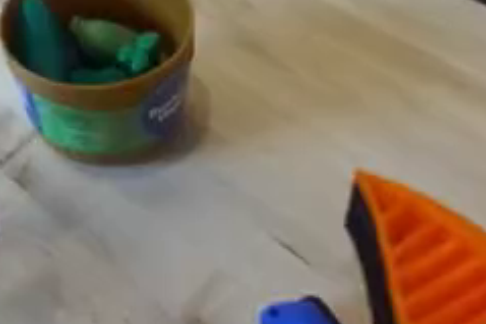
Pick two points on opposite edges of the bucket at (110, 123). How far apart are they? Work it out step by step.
Actual size ≈ 13.1 cm
Opposite edges: (7, 60), (190, 60)
Size in pixels = 190 − 7 = 183 px
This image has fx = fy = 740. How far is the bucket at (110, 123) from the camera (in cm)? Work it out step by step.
Depth = focal length × actual size ÷ size in pixels = 740 × 13.1 ÷ 183 = 53.0 cm
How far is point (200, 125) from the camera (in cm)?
58.4
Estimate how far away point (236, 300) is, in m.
0.49
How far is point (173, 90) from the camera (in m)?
0.53
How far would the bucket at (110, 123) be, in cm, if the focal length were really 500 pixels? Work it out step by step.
Depth = focal length × actual size ÷ size in pixels = 500 × 13.1 ÷ 183 = 35.8 cm
